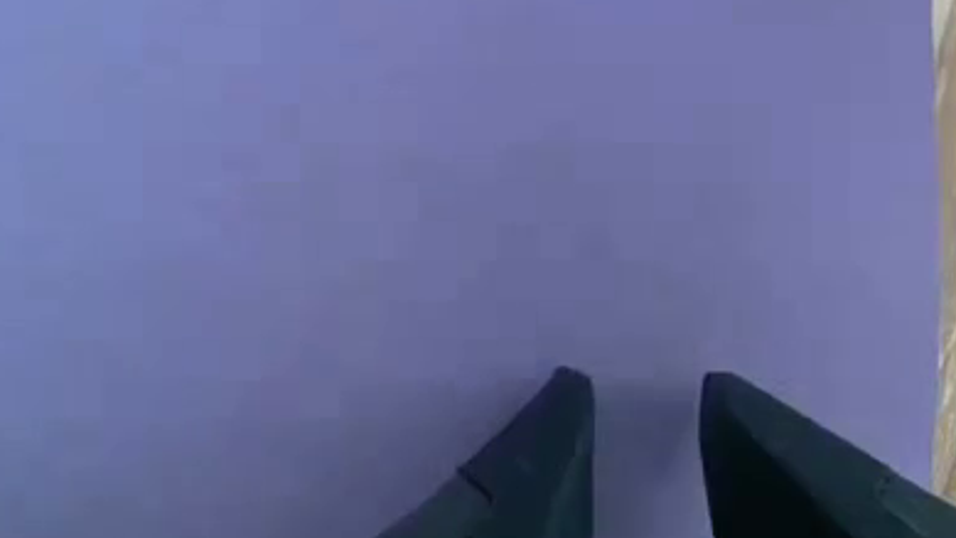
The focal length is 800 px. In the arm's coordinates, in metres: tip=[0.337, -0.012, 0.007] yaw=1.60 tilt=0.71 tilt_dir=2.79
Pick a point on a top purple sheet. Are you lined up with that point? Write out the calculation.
Top purple sheet: pixel (635, 320)
Going straight down, the gripper lands at: (652, 419)
Gap right in the image: about -0.003 m
Gap up in the image: about 0.013 m
Image right, in the arm's axes = (cos(yaw), sin(yaw)) = (cos(1.60), sin(1.60)) = (-0.029, 1.000)
Image up, in the arm's axes = (-sin(yaw), cos(yaw)) = (-1.000, -0.029)
Move = gap right * image right + gap up * image up = -0.003 * (-0.029, 1.000) + 0.013 * (-1.000, -0.029) = (-0.013, -0.003) m
New position = tip + move = (0.337, -0.012) + (-0.013, -0.003) = (0.324, -0.015) m
Length of the move = sqrt((-0.013)^2 + (-0.003)^2) = 0.013 m
Lined up (within 0.02 m)? 0.013 < 0.02, so yes
